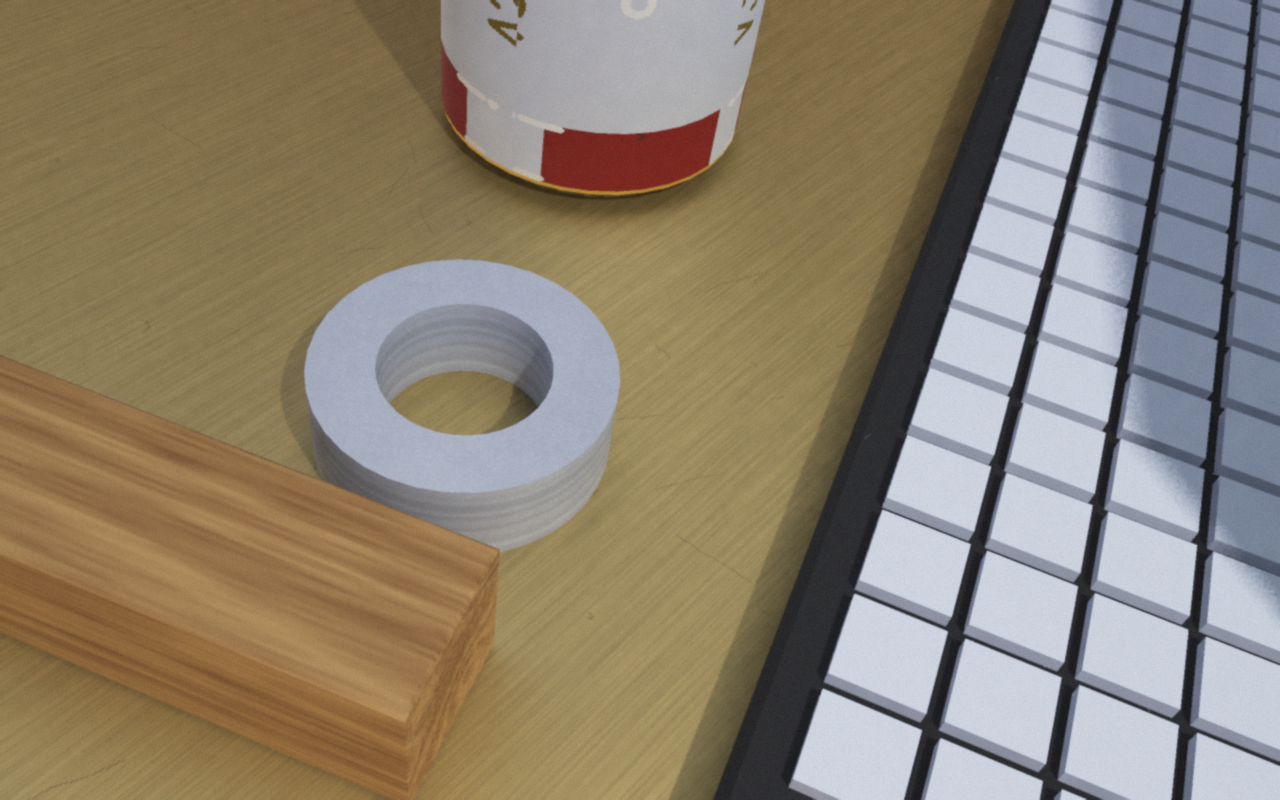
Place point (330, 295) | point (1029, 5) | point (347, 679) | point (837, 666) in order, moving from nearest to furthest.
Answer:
point (347, 679) < point (837, 666) < point (330, 295) < point (1029, 5)

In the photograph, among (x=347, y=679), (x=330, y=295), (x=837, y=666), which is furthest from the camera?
(x=330, y=295)

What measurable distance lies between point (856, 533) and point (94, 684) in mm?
128

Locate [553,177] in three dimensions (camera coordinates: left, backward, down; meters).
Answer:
(0.020, -0.274, -0.051)

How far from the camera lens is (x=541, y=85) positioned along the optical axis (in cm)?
25.6

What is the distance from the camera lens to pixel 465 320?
231 mm

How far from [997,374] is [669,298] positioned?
0.234 ft

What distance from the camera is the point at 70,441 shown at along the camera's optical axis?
0.18 m

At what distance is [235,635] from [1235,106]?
278 mm

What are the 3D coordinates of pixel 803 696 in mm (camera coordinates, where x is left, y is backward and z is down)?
(-26, -188, 46)

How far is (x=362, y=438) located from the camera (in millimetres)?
204

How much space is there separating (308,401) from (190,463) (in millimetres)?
30

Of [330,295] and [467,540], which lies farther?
[330,295]

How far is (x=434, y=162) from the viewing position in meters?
0.28

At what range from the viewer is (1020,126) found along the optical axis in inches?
11.54

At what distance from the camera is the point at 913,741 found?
7.18 inches

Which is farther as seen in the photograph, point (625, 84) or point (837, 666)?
point (625, 84)

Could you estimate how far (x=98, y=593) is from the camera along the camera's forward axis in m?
0.17

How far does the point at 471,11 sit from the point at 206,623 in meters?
0.15

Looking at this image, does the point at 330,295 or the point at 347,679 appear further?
the point at 330,295

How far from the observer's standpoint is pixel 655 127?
0.870 feet

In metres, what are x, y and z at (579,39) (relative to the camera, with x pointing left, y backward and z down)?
(0.012, -0.246, -0.074)

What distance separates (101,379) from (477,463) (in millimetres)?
81
